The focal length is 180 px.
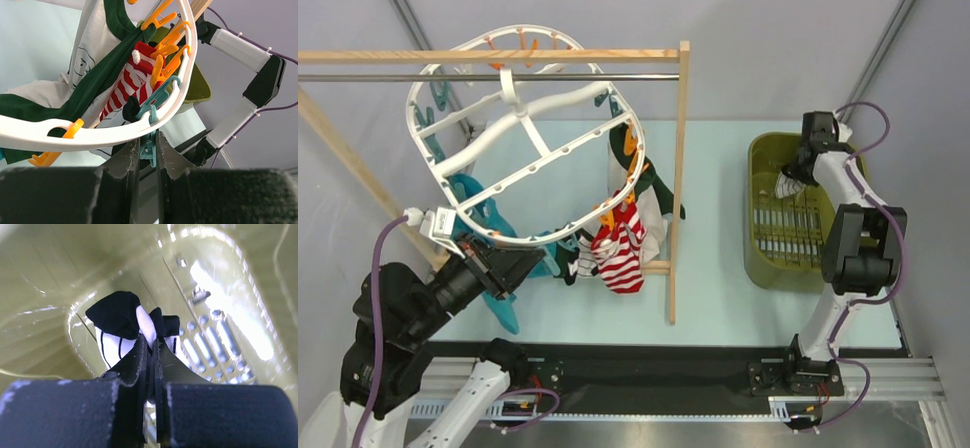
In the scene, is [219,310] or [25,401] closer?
[25,401]

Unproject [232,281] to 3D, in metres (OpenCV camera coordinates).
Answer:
(0.091, -0.060, 0.207)

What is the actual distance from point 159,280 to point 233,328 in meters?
0.105

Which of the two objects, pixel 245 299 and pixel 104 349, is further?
pixel 245 299

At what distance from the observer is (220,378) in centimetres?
24.0

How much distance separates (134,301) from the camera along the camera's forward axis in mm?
140

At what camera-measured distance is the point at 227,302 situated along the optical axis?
8.36 inches

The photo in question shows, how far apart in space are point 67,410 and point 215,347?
21.9cm

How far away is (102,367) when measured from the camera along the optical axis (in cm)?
24.6

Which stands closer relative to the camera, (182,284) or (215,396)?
(215,396)

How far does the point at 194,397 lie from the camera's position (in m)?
0.033

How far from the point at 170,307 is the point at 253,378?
13.7 centimetres

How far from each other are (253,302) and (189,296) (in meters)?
0.072

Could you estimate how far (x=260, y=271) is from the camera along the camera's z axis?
0.622 feet

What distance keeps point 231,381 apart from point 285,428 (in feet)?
0.727

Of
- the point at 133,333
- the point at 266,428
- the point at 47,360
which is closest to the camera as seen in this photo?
the point at 266,428

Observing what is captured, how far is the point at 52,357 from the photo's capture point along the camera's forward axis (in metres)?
0.212

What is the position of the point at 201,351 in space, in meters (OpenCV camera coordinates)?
(0.063, 0.021, 0.234)

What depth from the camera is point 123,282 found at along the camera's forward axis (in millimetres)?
218

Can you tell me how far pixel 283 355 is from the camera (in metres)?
0.218

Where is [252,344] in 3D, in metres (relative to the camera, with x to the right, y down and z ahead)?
(0.122, 0.012, 0.221)

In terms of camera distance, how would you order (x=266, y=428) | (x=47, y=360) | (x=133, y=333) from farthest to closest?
(x=47, y=360) → (x=133, y=333) → (x=266, y=428)
